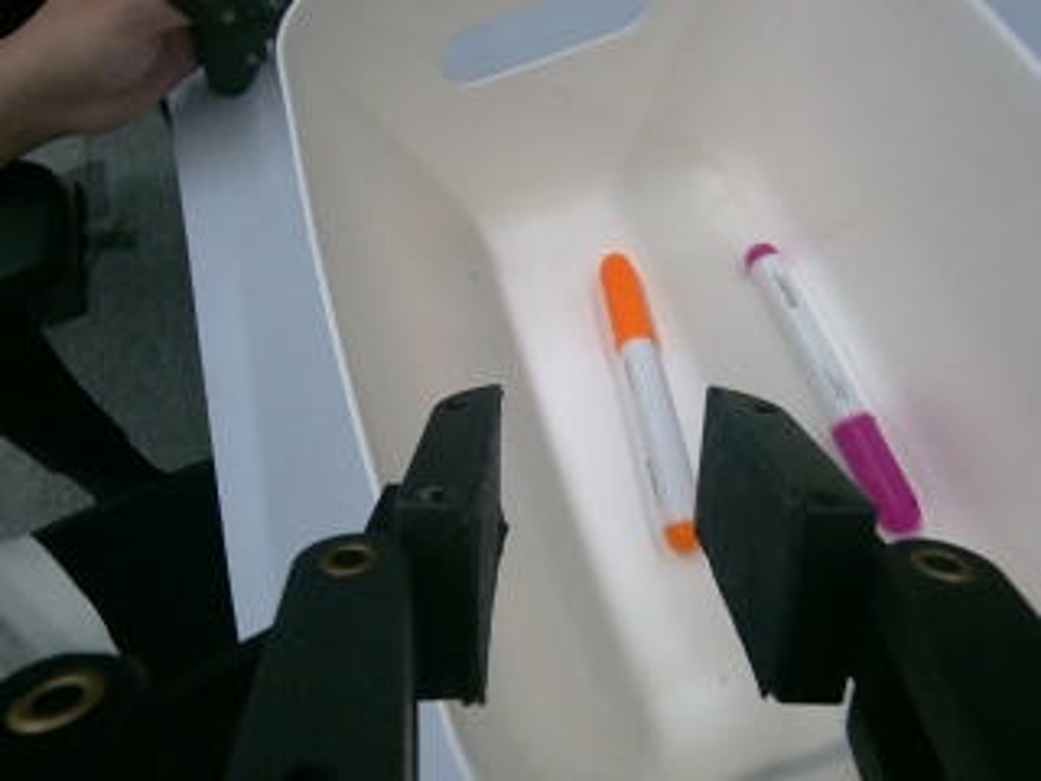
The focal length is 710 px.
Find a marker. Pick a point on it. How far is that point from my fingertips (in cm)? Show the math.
Where the fingertips would meet: pixel (589, 432), depth ~ 11.2 cm
Marker: pixel (626, 301), depth ~ 30.6 cm
Ahead = object depth - fingertip depth = 30.6 - 11.2 = 19.4 cm
Right of the fingertips ~ 3.1 cm
Down from the fingertips ~ -4.5 cm
Distance = sqrt(ahead**2 + right**2 + down**2) = sqrt(19.4**2 + 3.1**2 + (-4.5)**2) = 20.2 cm
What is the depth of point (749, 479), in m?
0.09
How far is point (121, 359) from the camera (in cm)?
119.9
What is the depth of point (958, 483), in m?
0.26
